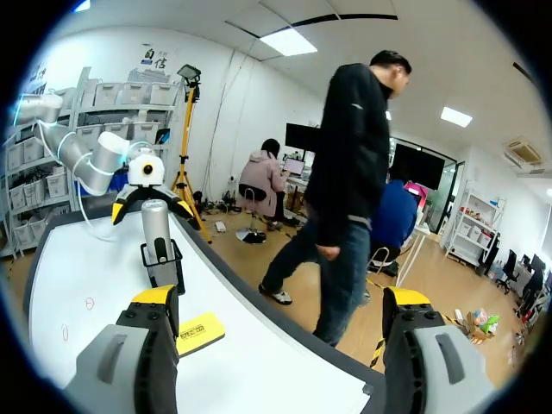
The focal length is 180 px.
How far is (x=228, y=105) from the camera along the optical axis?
243.4cm

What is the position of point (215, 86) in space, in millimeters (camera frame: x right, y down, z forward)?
(-982, -1872, 2136)

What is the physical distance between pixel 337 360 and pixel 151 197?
51.0 centimetres

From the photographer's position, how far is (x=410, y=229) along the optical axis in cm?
112.0

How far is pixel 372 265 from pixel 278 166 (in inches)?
51.22

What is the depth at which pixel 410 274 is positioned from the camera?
6.190 ft

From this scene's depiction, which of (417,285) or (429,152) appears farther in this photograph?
(429,152)

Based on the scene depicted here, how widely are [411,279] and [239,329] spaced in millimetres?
2411

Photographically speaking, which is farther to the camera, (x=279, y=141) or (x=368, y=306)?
(x=279, y=141)

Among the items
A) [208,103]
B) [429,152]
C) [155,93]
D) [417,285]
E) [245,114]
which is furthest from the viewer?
[429,152]

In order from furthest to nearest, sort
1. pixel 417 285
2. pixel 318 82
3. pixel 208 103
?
pixel 318 82 → pixel 208 103 → pixel 417 285

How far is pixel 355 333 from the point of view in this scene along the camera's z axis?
1.05 m

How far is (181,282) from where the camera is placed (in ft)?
1.01

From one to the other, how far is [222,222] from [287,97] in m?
2.83

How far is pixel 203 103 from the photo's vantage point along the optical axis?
213.1 centimetres

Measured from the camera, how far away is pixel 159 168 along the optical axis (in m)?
0.32

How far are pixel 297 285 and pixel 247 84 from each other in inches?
120.35

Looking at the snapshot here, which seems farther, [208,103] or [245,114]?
[245,114]

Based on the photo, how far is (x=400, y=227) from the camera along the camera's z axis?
106.5 centimetres

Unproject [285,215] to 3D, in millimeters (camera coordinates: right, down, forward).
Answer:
(65, 57, 2651)

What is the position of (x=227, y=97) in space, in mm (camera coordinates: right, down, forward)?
(-833, -1786, 2352)

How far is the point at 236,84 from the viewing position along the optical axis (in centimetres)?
237.2

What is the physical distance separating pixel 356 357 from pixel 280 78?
166.54 inches
